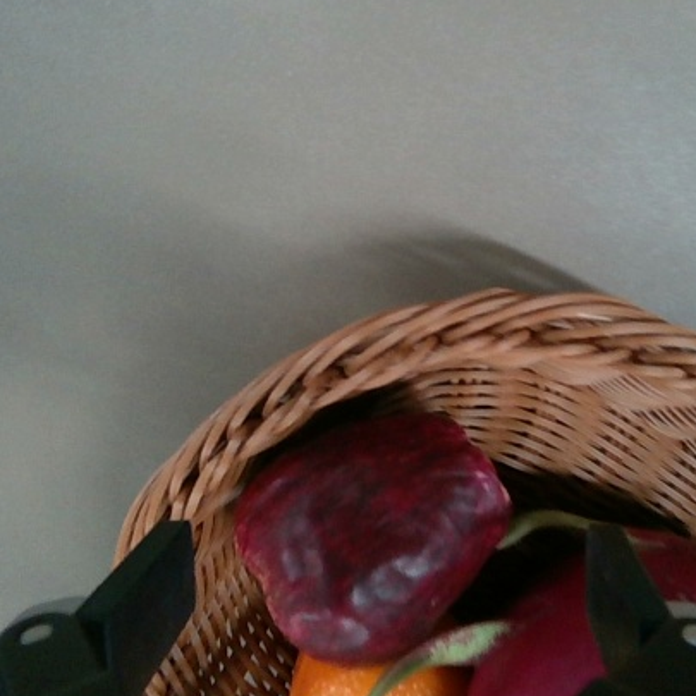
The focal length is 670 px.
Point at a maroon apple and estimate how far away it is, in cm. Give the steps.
Position in the image: (372, 530)
Edges: (263, 593), (496, 474)
Size in pixels = sqrt((496 - 263)**2 + (593 - 474)**2) = 262 px
Real size ~ 7.5 cm
Depth = focal length * real size / size in pixels = 670 * 7.5 / 262 = 19.2 cm
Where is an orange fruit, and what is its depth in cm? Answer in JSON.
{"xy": [341, 689], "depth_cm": 21.1}
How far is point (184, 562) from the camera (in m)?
0.146
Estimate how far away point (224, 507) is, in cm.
20.9
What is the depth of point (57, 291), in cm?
23.4
